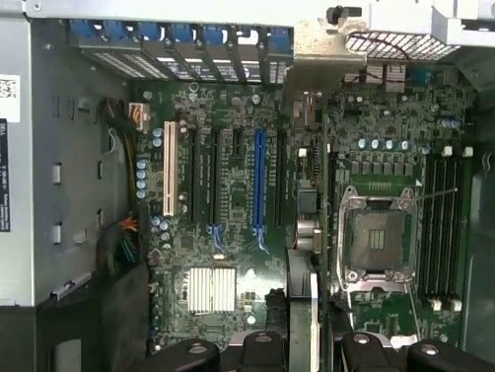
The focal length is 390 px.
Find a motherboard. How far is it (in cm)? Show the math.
Position in the image: (352, 178)
Edge pixels: (145, 215), (468, 205)
Apparent size = √((468 - 145)² + (215 - 205)²) = 323 px
Real size ≈ 31.0 cm
Distance from the camera = focal length · real size / apparent size = 390 · 31.0 / 323 = 37.4 cm
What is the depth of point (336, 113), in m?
0.365
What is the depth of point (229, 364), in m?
0.100
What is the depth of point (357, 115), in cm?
36.3
